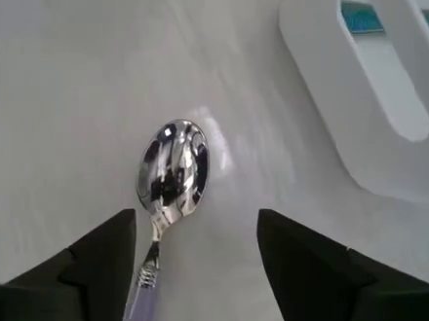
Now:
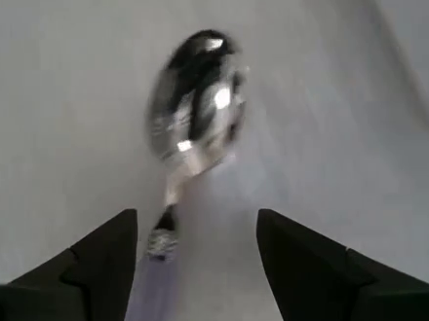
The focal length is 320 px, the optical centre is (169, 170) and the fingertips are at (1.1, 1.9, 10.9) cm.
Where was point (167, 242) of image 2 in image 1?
[152, 273]
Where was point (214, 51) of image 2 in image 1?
[186, 135]
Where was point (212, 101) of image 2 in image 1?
[184, 172]
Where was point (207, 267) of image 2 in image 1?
[186, 291]
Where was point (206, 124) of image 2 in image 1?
[179, 192]
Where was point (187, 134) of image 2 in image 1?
[166, 198]
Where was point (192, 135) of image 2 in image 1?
[169, 199]
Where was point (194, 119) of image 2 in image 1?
[171, 184]
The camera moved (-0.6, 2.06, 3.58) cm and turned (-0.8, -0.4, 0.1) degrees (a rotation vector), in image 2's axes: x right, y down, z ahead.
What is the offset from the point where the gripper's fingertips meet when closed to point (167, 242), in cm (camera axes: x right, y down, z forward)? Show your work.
In image 1: (152, 273)
Lens distortion: small
With the camera's turn undone = (152, 273) rotated by (0.8, 0.4, -0.1) degrees = (154, 268)
Disparity in y = 268 - 242 = 26 px
Pixels from centre = 268 - 170 = 98 px
Depth = (focal length * move down - pixels from centre * move ahead) / disparity = (320 * 2.06 - 98 * 3.58) / 26 = (659.2 - 350.84) / 26 = 308.36 / 26 = 11.9 cm
Right of the camera = (x - centre x) * depth / focal length = (167 - 169) * 11.9 / 320 = -0.1 cm
Down from the camera = (y - centre y) * depth / focal length = (242 - 170) * 11.9 / 320 = 2.7 cm
From the fingertips = (right, down, depth) - fingertips = (-0.1, 2.7, 11.9) - (1.1, 1.9, 10.9) = (-1.2, 0.8, 1.0) cm
If I closed now, would that point be between the fingertips? maybe
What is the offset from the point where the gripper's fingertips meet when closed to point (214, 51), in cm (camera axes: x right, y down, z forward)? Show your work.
In image 1: (186, 135)
Lens distortion: small
With the camera's turn undone = (186, 135) rotated by (0.8, 0.4, -0.1) degrees = (188, 130)
Disparity in y = 130 - 51 = 79 px
Pixels from centre = 130 - 170 = -40 px
Depth = (focal length * move down - pixels from centre * move ahead) / disparity = (320 * 2.06 - (-40) * 3.58) / 79 = (659.2 - (-143.2)) / 79 = 802.4 / 79 = 10.2 cm
Right of the camera = (x - centre x) * depth / focal length = (214 - 169) * 10.2 / 320 = 1.4 cm
Down from the camera = (y - centre y) * depth / focal length = (51 - 170) * 10.2 / 320 = -3.8 cm
From the fingertips = (right, down, depth) - fingertips = (1.4, -3.8, 10.2) - (1.1, 1.9, 10.9) = (0.3, -5.7, -0.7) cm
If I closed now, would that point be between the fingertips? no
